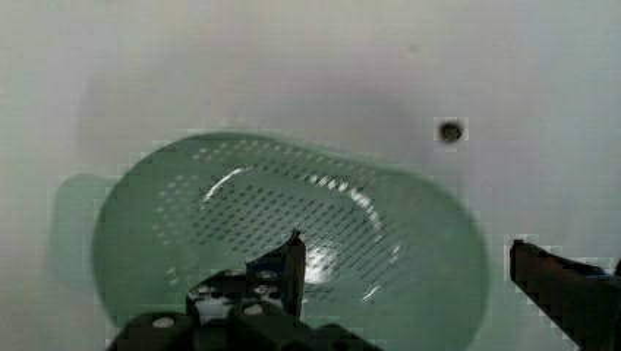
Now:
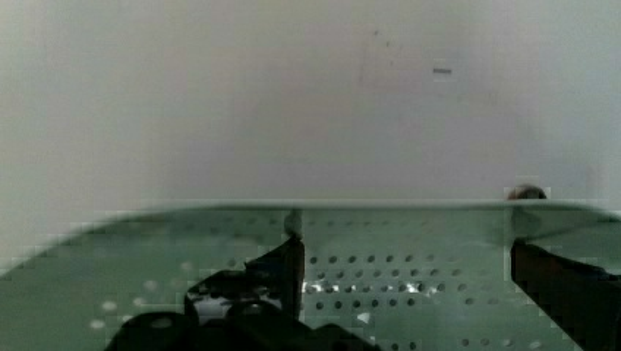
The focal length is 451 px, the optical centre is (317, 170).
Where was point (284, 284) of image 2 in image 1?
on the gripper
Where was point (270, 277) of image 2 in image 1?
on the gripper
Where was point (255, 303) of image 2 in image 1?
on the gripper
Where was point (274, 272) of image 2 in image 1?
on the gripper
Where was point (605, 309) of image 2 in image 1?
on the gripper
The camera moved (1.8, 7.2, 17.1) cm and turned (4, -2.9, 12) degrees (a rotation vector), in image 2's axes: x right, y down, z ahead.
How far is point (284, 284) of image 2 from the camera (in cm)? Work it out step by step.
Same point in image 1: it moves with the camera, so can't triangulate
Estimated depth ≈ 12.1 cm
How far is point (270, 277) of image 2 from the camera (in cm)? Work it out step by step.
Same point in image 1: it moves with the camera, so can't triangulate
Estimated depth ≈ 12.3 cm
